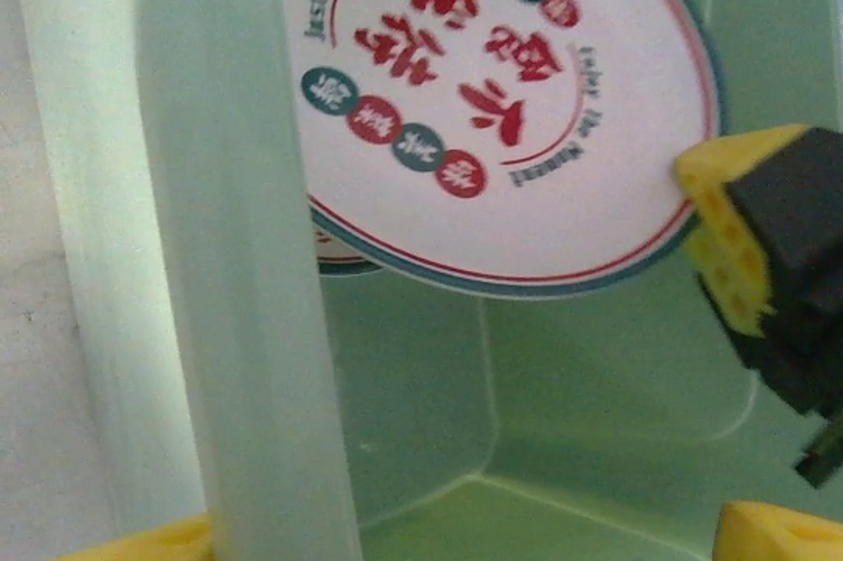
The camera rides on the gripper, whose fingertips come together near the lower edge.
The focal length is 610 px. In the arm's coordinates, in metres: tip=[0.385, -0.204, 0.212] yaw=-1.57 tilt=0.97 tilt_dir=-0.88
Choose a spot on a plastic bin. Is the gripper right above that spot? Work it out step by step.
Plastic bin: at (549, 454)
Spot straight below the gripper: (108, 441)
Offset right in the picture: about 0.205 m
Offset up in the picture: about -0.023 m
Picture right, in the arm's axes = (cos(yaw), sin(yaw)) = (cos(-1.57), sin(-1.57)) = (0.001, -1.000)
Picture up, in the arm's axes = (-sin(yaw), cos(yaw)) = (1.000, 0.001)
Move = offset right * picture right + offset up * picture up = 0.205 * (0.001, -1.000) + (-0.023) * (1.000, 0.001) = (-0.023, -0.205) m
Goal = tip + move = (0.385, -0.204) + (-0.023, -0.205) = (0.362, -0.409) m
Distance to move = sqrt((-0.023)^2 + (-0.205)^2) = 0.206 m
Lined up (within 0.02 m)? 0.206 >= 0.02, so no
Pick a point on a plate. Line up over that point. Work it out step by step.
Plate: at (504, 88)
Spot straight below the gripper: (108, 441)
Offset right in the picture: about 0.070 m
Offset up in the picture: about 0.113 m
Picture right, in the arm's axes = (cos(yaw), sin(yaw)) = (cos(-1.57), sin(-1.57)) = (0.001, -1.000)
Picture up, in the arm's axes = (-sin(yaw), cos(yaw)) = (1.000, 0.001)
Move = offset right * picture right + offset up * picture up = 0.070 * (0.001, -1.000) + 0.113 * (1.000, 0.001) = (0.113, -0.070) m
Goal = tip + move = (0.385, -0.204) + (0.113, -0.070) = (0.498, -0.274) m
Distance to move = sqrt(0.113^2 + (-0.070)^2) = 0.133 m
Lined up before the move (within 0.02 m)? 0.133 >= 0.02, so no
